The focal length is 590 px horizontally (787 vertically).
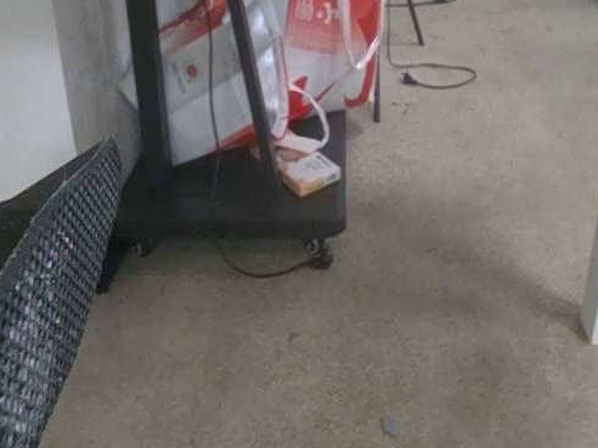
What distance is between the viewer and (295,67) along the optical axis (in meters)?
1.113

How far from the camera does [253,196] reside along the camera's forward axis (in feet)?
3.353

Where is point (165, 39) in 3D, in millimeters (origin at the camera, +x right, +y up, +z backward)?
(-227, 237, -991)

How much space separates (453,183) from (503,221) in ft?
0.434

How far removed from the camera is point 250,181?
3.448 ft

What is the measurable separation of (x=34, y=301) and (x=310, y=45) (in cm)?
104.9

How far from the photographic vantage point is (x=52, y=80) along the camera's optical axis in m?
0.853

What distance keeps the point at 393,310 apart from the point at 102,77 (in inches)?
21.76

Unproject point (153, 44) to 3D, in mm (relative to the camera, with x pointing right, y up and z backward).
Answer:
(-235, 218, -940)

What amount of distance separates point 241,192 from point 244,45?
7.90 inches

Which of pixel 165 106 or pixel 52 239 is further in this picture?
pixel 165 106

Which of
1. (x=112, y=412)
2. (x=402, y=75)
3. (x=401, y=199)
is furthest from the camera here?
(x=402, y=75)

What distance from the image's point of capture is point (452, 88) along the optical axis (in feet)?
5.112

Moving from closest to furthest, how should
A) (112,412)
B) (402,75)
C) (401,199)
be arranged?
(112,412) → (401,199) → (402,75)

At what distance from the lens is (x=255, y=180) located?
1.057 meters

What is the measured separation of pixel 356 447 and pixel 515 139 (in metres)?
0.781

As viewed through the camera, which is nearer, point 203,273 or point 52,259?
point 52,259

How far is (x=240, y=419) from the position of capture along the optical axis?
32.80 inches

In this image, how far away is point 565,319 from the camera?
0.939m

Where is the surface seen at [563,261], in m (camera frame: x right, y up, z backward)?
(0.463, -0.049, -1.027)

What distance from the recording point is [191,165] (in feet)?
3.564

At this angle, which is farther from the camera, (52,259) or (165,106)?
(165,106)

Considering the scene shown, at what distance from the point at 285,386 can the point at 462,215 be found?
0.468 meters
